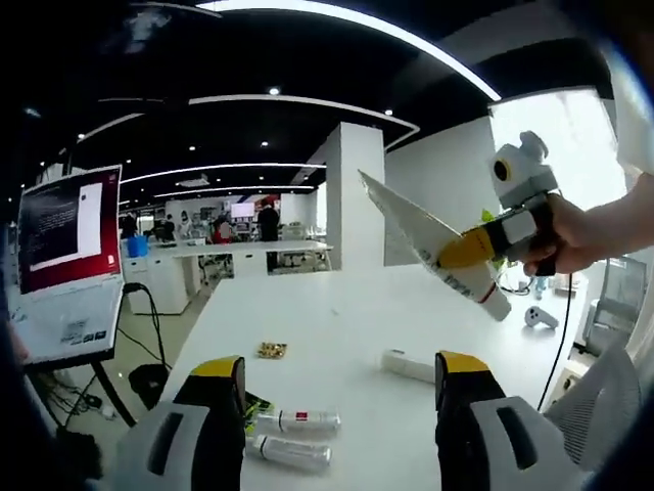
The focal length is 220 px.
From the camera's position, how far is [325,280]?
3.433ft

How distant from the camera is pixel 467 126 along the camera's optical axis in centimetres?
222.9

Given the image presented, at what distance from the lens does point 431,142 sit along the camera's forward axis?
2927 mm

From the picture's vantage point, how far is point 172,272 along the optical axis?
2059mm

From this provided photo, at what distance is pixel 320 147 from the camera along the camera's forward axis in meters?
4.190

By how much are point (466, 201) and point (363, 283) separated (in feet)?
7.782

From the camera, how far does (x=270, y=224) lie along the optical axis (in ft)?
14.937

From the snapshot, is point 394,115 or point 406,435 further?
point 394,115

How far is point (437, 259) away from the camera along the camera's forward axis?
0.540ft

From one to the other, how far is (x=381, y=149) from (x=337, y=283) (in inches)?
111.51

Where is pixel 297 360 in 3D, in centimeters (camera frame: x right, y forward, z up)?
(-8.0, 40.4, -21.2)

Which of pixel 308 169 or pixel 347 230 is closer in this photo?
pixel 347 230

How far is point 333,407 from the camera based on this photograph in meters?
0.278

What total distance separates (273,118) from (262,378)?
3.732 metres

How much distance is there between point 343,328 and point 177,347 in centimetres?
185.3

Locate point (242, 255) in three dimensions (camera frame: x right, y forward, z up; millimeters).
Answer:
(-1077, 2315, 27)

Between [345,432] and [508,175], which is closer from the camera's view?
[508,175]

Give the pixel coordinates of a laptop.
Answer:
(66, 261)

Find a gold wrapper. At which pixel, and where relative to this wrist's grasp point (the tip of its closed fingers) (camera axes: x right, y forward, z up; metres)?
(271,350), offset (-0.143, 0.311, -0.156)
